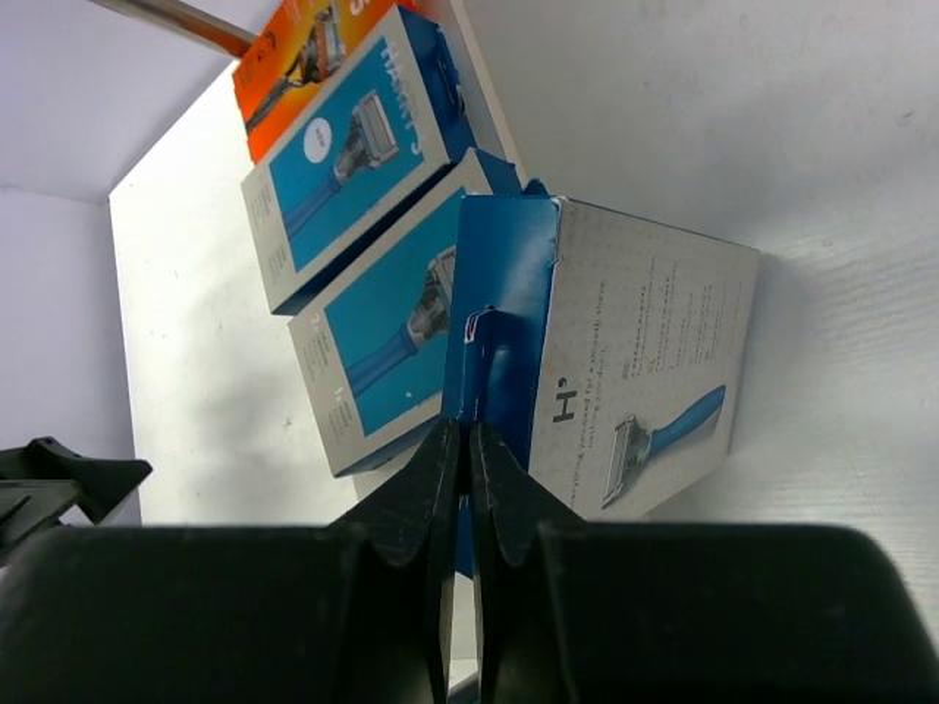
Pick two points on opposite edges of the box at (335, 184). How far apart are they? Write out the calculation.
Real span ≈ 19.2 cm
Edges: (261, 267), (448, 58)
Span in the image = √((448 - 261)² + (267 - 58)²) = 280 px
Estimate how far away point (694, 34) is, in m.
0.312
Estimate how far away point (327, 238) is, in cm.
36.7
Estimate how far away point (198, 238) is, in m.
0.690
